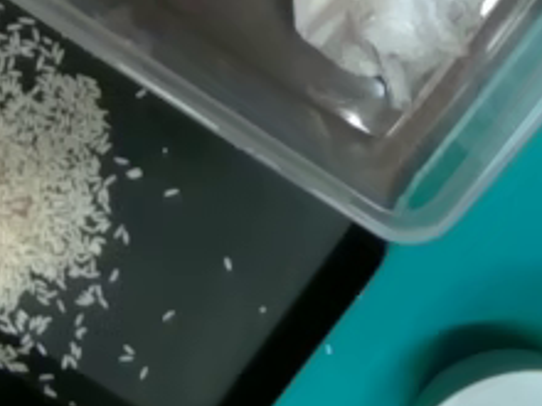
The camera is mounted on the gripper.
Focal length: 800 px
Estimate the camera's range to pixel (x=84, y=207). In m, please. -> 0.377
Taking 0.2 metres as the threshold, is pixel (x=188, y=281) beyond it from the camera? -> Yes.
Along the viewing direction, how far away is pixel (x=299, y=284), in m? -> 0.385
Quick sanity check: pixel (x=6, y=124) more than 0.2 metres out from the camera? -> Yes.
